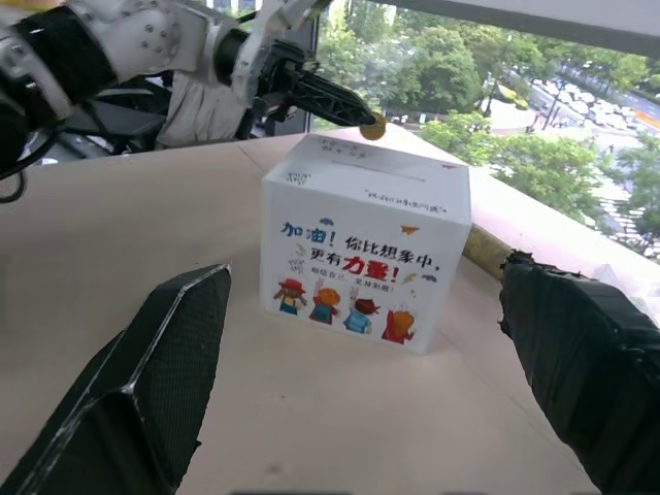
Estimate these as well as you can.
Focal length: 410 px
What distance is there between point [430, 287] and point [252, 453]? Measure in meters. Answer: 0.183
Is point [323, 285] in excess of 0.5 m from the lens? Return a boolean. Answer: False
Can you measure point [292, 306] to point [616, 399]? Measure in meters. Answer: 0.324
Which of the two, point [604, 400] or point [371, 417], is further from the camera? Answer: point [371, 417]
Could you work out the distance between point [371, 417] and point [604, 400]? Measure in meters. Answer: 0.269
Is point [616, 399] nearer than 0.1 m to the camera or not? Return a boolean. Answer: True
